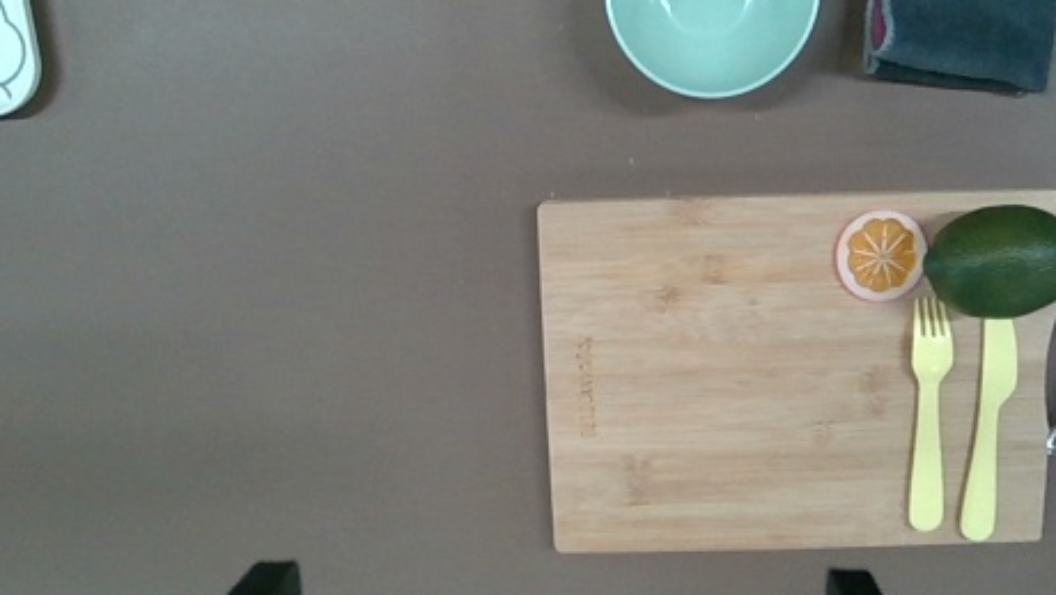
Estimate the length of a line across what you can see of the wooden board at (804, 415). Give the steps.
Real span ≈ 23.7 cm
Edges: (800, 197), (807, 548)
Apparent span = √((807 − 800)² + (548 − 197)²) = 351 px
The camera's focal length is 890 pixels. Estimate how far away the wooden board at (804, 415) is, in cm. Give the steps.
Depth = focal length × real span / apparent span = 890 × 23.7 / 351 = 60.1 cm
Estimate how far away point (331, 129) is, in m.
0.562
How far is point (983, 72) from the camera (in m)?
0.523
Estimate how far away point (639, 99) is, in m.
0.555
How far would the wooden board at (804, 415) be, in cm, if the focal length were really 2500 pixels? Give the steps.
Depth = focal length × real span / apparent span = 2500 × 23.7 / 351 = 168.8 cm
